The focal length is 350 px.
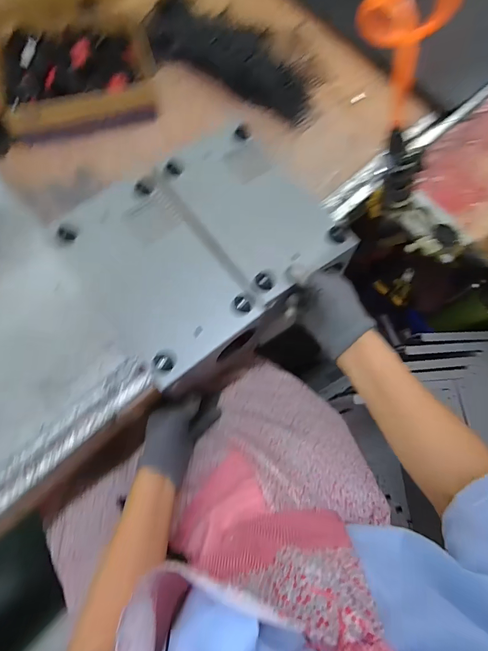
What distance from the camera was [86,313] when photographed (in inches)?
17.49

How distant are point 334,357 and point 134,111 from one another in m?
0.469

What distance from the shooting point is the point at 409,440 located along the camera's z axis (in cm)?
36.2

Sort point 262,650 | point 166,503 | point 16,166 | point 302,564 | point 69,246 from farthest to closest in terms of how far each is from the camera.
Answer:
point 16,166 → point 69,246 → point 166,503 → point 302,564 → point 262,650

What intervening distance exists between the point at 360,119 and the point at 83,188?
0.451 m

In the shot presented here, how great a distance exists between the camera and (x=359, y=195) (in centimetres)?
51.2

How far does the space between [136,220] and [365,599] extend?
0.462 meters

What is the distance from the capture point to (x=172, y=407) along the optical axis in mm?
497

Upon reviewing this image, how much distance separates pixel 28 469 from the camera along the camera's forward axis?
39.2cm

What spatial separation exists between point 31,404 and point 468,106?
2.508 ft

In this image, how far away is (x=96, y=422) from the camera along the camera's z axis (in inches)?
16.21

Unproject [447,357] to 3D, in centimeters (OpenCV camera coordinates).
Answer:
(35.6, 5.6, 61.1)

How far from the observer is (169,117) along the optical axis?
54.8 centimetres

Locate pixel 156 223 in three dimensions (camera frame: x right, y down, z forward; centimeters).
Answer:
(-11.9, -13.9, 47.5)

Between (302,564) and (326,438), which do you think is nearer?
(302,564)

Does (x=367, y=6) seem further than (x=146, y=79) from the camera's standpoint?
No

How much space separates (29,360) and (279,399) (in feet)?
1.145

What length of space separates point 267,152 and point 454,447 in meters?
0.450

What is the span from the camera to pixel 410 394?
14.43 inches

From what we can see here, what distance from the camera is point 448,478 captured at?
1.106 ft

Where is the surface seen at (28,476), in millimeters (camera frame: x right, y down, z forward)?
(-241, 168, 391)

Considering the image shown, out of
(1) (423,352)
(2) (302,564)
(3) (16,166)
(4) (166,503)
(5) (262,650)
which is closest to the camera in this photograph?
(5) (262,650)
